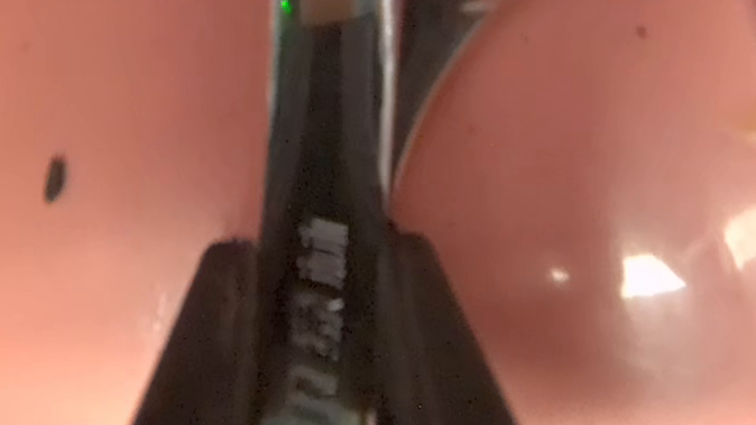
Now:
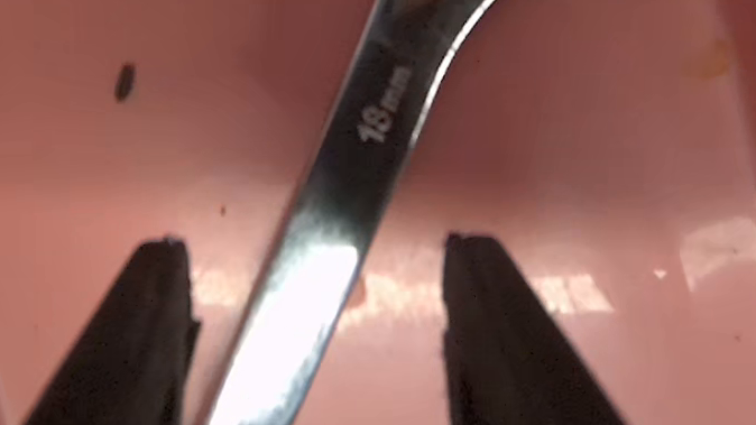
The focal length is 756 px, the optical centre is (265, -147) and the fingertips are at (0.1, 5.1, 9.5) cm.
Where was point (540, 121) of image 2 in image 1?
[536, 198]
